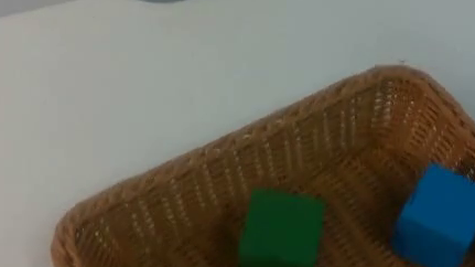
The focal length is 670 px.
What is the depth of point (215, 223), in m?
0.48
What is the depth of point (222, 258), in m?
0.47
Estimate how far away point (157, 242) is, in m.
0.46
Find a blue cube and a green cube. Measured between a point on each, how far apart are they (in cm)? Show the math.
Blue cube: at (442, 215), depth ≈ 44.0 cm
Green cube: at (278, 245), depth ≈ 41.9 cm
Difference across the image ≈ 10.8 cm
Depth difference = 44.0 - 41.9 = 2.1 cm
Straight-line distance = √(difference across the image² + depth difference²) = √(10.8² + 2.1²) = 11.0 cm
